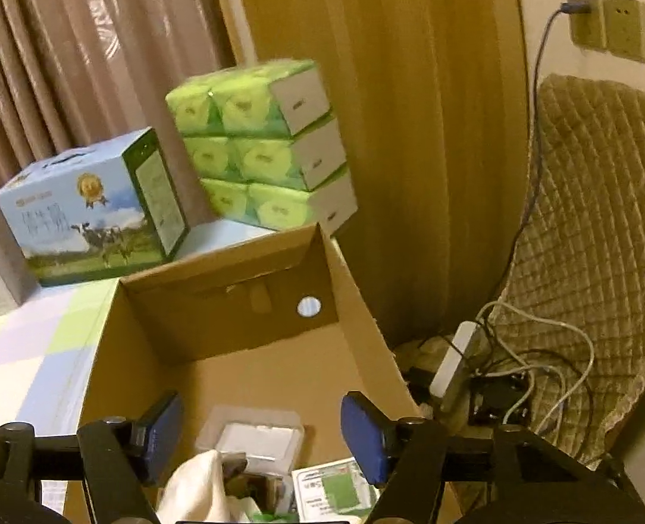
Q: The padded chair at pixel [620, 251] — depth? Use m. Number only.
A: 0.541
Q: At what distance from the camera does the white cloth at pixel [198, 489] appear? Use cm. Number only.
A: 24.6
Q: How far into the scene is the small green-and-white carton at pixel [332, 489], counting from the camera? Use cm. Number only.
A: 27.1
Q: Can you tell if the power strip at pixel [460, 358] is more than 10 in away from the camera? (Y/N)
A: Y
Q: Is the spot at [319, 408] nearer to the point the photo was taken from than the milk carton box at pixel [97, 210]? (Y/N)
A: Y
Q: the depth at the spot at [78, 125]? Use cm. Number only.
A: 133.0
